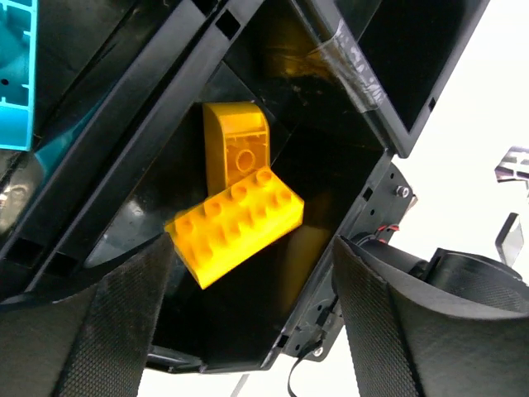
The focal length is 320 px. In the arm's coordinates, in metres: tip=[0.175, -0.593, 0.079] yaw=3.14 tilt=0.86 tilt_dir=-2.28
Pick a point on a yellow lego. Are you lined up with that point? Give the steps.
Yellow lego: pixel (221, 231)
Where the gripper would land, going straight down: (237, 231)
Gap right in the image ≈ -0.006 m
Gap up in the image ≈ 0.000 m
Image right, in the arm's axes = (cos(yaw), sin(yaw)) = (cos(3.14), sin(3.14)) = (-1.000, 0.002)
Image up, in the arm's axes = (-sin(yaw), cos(yaw)) = (-0.002, -1.000)
Move = gap right × image right + gap up × image up = -0.006 × (-1.000, 0.002) + 0.000 × (-0.002, -1.000) = (0.006, 0.000) m
Goal = tip + move = (0.175, -0.593) + (0.006, 0.000) = (0.181, -0.593) m
Length of the move = √(0.006² + 0.000²) = 0.006 m
Lined up (within 0.02 m)? 0.006 < 0.02, so yes
